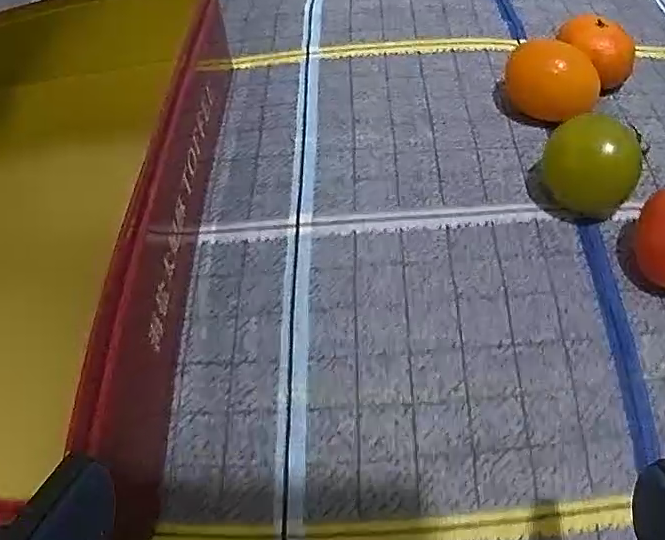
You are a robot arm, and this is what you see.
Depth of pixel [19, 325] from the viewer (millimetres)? 204 millimetres.
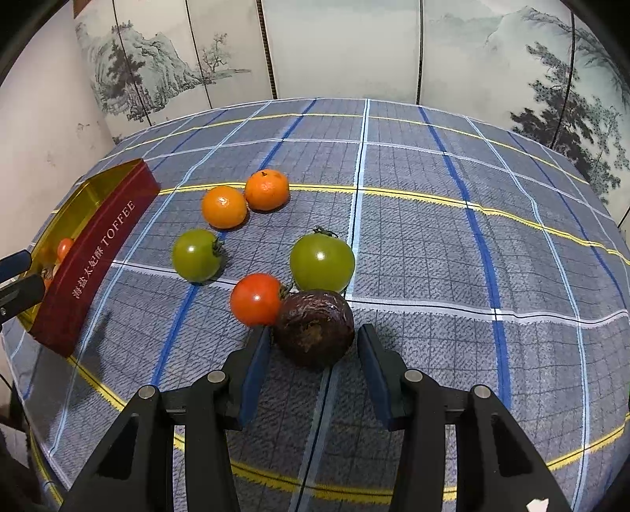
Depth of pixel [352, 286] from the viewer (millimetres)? 148 millimetres.
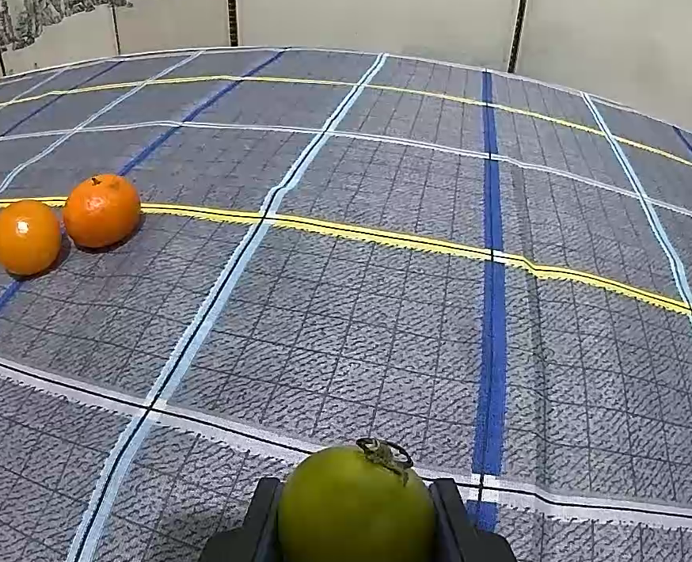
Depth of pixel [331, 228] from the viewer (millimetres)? 218 millimetres.
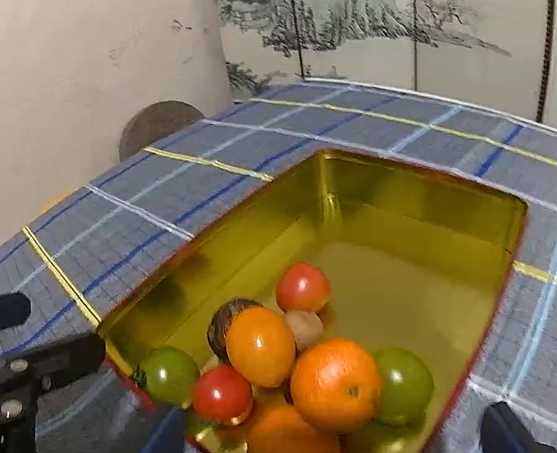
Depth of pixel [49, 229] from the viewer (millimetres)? 421 millimetres.
